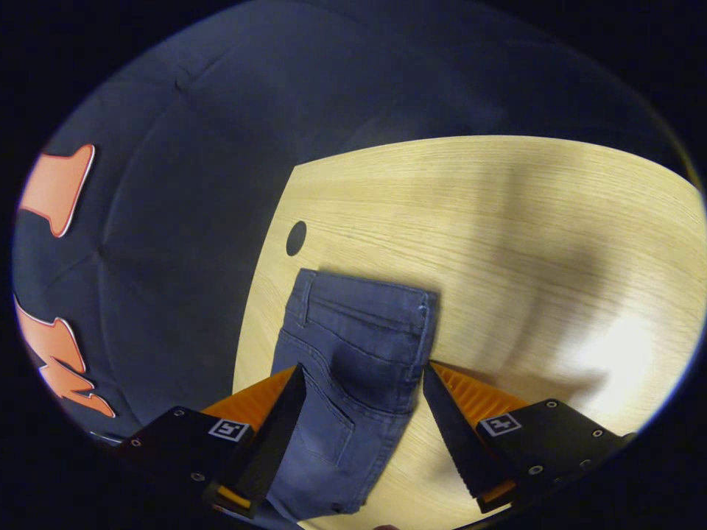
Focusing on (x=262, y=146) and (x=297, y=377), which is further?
(x=262, y=146)

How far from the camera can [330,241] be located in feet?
0.87

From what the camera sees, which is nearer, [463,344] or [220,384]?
[463,344]

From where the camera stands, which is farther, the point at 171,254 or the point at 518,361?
the point at 171,254

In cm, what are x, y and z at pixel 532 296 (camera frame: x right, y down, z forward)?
(9.5, 1.8, 9.8)

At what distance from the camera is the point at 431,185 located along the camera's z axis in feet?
0.57

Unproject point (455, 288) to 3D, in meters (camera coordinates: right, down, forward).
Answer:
(0.064, 0.017, 0.138)

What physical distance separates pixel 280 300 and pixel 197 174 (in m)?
0.28

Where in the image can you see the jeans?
(356,353)

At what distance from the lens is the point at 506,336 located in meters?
0.10

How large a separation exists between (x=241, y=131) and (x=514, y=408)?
510 mm

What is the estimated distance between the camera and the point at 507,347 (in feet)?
0.33

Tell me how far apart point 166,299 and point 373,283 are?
39.8cm

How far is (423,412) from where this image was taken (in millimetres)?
121

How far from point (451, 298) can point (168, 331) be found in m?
0.49

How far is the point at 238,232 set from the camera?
1.319ft

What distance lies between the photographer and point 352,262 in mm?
224

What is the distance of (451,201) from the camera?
0.510 ft
